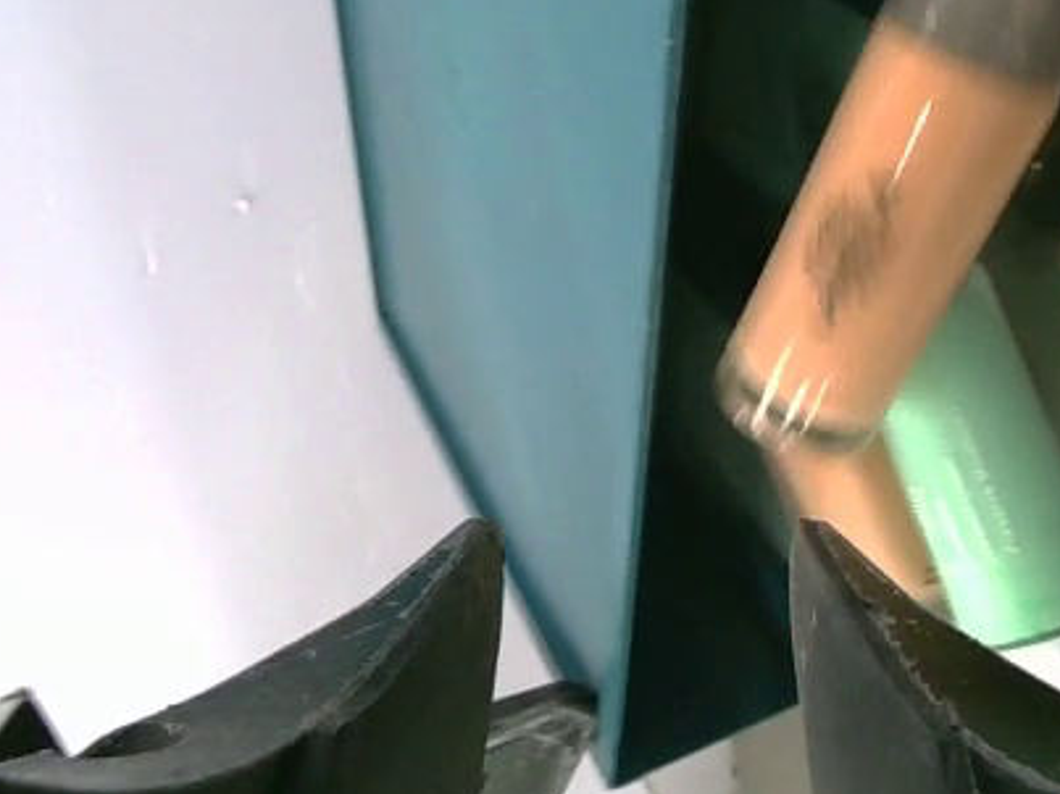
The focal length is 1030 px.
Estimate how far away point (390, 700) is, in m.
0.085
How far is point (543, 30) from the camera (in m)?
0.198
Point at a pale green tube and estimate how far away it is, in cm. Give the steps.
Location: (1021, 561)
Opposite edges: (908, 497), (1051, 437)
Span in the image = sqrt((1051 - 908)^2 + (497 - 437)^2) = 155 px
Real span ≈ 2.9 cm
Distance from the camera = focal length * real span / span in the image = 1030 * 2.9 / 155 = 19.3 cm
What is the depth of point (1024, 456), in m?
0.192
